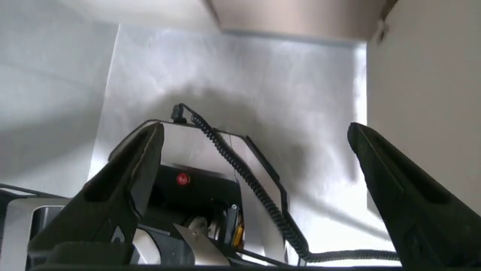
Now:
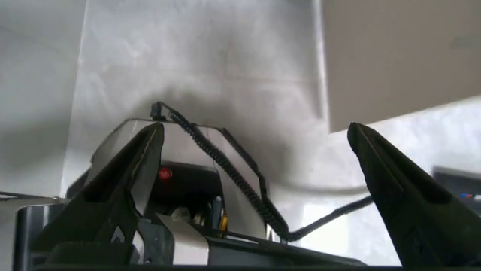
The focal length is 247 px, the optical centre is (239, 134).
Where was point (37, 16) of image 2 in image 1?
[64, 58]
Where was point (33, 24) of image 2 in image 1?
[59, 66]
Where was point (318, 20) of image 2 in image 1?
[358, 73]
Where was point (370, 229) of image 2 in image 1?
out of view
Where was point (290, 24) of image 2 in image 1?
[327, 75]
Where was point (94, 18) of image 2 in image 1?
[119, 53]
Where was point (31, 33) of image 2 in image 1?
[57, 76]
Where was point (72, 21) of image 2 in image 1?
[97, 58]
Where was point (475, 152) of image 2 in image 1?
out of view
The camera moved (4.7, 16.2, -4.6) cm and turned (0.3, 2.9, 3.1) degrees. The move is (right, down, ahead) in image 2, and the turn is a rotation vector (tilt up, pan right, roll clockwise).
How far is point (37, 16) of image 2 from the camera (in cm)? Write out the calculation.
Same point in image 1: (64, 58)
Lens distortion: small
Without the rotation = (64, 58) rotated by (-0.3, -2.9, -3.1) degrees = (41, 67)
Shift in y = 67 - 16 = 51 px
Pixels from centre = 67 - 134 = -67 px
Depth = (focal length * move down - pixels from centre * move ahead) / shift = (247 * 16.2 - (-67) * (-4.6)) / 51 = (4001.4 - 308.2) / 51 = 3693.2 / 51 = 72.4 cm
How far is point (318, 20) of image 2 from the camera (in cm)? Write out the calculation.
Same point in image 1: (358, 73)
Lens distortion: small
Without the rotation = (358, 73) rotated by (-0.3, -2.9, -3.1) degrees = (339, 70)
Shift in y = 70 - 20 = 50 px
Pixels from centre = 70 - 134 = -64 px
Depth = (focal length * move down - pixels from centre * move ahead) / shift = (247 * 16.2 - (-64) * (-4.6)) / 50 = (4001.4 - 294.4) / 50 = 3707 / 50 = 74.1 cm
